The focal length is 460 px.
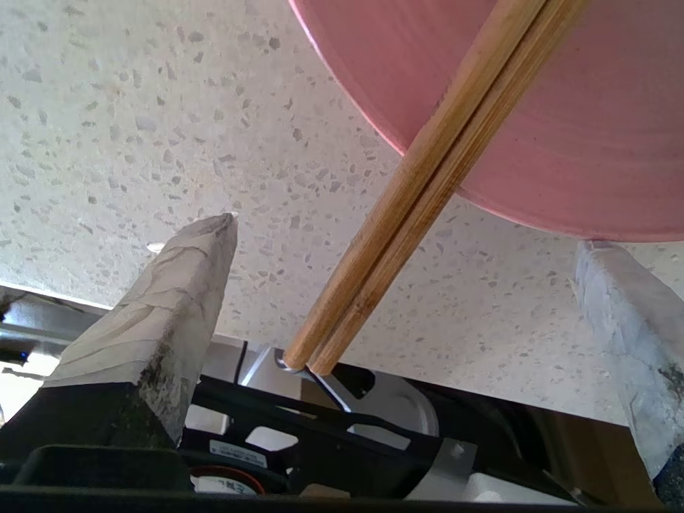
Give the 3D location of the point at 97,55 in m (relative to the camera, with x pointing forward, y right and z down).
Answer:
(0.117, -0.060, -0.050)

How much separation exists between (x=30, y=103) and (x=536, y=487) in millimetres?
523

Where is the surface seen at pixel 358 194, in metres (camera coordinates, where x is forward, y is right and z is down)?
(0.149, 0.005, -0.020)

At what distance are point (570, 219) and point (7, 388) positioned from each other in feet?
6.022

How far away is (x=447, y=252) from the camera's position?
0.170 meters

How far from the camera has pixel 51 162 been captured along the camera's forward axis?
139mm

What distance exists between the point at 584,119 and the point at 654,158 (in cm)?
2.4

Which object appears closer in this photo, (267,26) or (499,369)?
(267,26)

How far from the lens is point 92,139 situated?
0.440ft

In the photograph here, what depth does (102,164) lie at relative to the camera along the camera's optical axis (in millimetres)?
140

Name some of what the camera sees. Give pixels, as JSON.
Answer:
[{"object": "chopsticks", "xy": [418, 192]}]

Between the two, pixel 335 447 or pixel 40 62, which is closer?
pixel 40 62

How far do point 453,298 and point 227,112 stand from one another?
0.375 feet

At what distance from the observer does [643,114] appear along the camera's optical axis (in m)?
0.118

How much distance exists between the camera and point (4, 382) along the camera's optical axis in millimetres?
1493

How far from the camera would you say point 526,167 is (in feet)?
0.403

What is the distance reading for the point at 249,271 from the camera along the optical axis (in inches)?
6.92

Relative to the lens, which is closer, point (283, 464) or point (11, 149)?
point (11, 149)
